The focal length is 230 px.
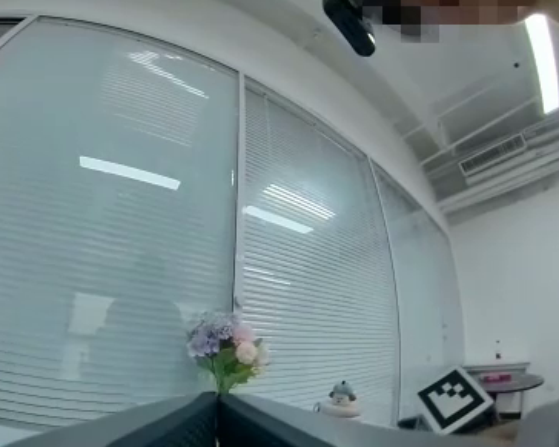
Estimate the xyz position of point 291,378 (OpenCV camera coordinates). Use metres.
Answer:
(0.063, 0.511, 0.677)

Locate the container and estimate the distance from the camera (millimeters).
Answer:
(340, 398), 303 millimeters

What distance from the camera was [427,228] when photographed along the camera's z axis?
232.6cm

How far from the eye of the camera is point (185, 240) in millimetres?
629

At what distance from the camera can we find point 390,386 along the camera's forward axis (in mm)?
1065

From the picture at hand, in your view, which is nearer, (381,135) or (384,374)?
(384,374)

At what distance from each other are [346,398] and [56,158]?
88.0cm

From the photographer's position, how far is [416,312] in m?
1.515

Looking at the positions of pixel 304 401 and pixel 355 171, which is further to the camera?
pixel 355 171

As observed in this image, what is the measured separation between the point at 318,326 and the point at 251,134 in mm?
853

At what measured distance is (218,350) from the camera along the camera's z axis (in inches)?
16.82

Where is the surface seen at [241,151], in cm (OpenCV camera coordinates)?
(-14.0, -29.0, 92.9)

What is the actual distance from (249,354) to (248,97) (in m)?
1.184

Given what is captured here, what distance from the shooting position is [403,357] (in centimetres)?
121.7

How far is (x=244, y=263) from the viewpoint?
0.734 metres

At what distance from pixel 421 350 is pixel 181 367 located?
1.664 meters

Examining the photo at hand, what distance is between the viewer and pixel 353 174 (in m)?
1.558

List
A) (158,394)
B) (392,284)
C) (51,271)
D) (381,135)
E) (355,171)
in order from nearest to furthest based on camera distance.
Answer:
(51,271), (158,394), (392,284), (355,171), (381,135)
